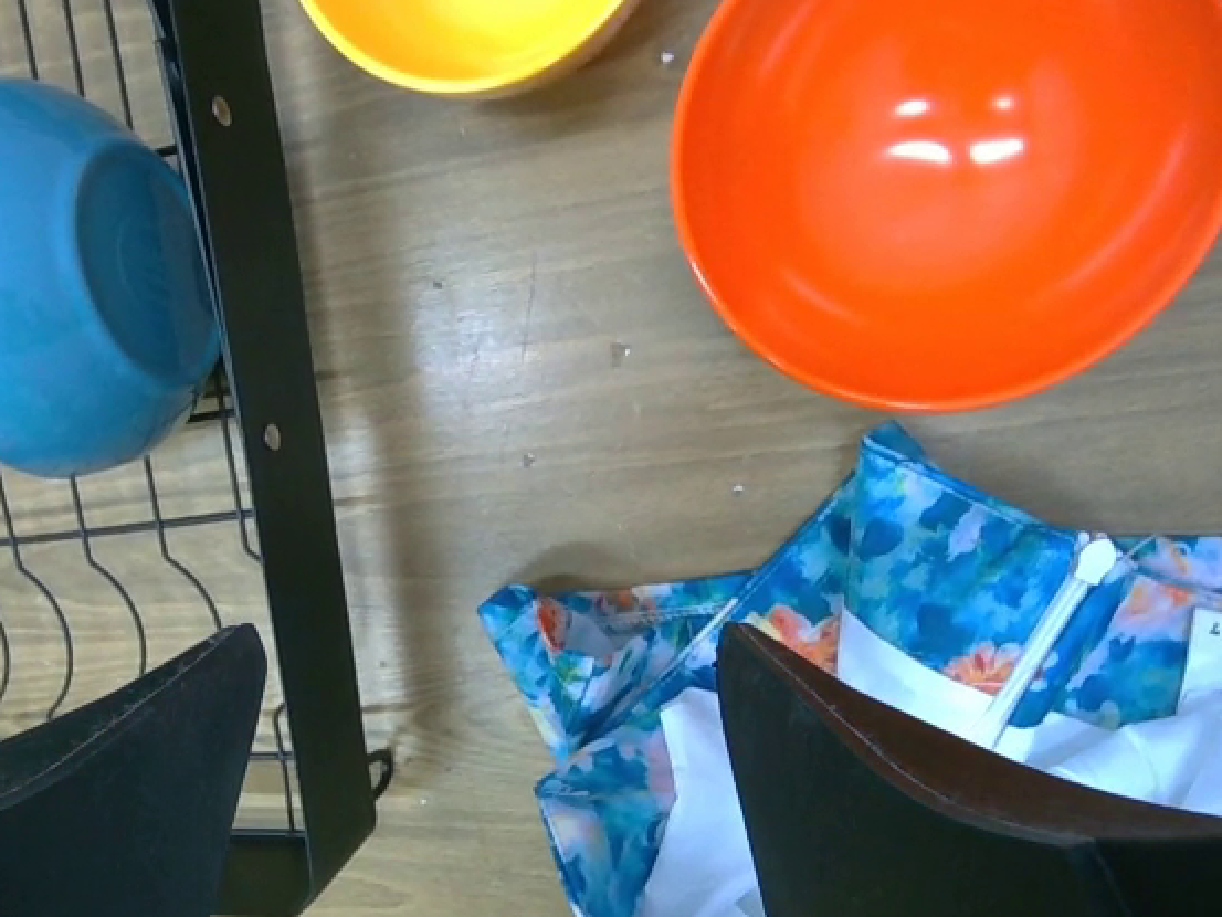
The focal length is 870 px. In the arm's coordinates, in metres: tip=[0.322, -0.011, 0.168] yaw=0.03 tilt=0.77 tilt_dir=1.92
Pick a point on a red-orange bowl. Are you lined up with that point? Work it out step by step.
Red-orange bowl: at (915, 195)
Spot straight below the gripper: (633, 523)
Gap right in the picture ≈ 0.077 m
Gap up in the picture ≈ 0.089 m
Picture right, in the arm's axes = (cos(yaw), sin(yaw)) = (cos(0.03), sin(0.03)) = (1.000, 0.030)
Picture up, in the arm's axes = (-sin(yaw), cos(yaw)) = (-0.030, 1.000)
Move = gap right × picture right + gap up × picture up = 0.077 × (1.000, 0.030) + 0.089 × (-0.030, 1.000) = (0.074, 0.091) m
New position = tip + move = (0.322, -0.011) + (0.074, 0.091) = (0.396, 0.080) m
Distance to move = √(0.074² + 0.091²) = 0.117 m
Lined up (within 0.02 m)? 0.117 ≥ 0.02, so no
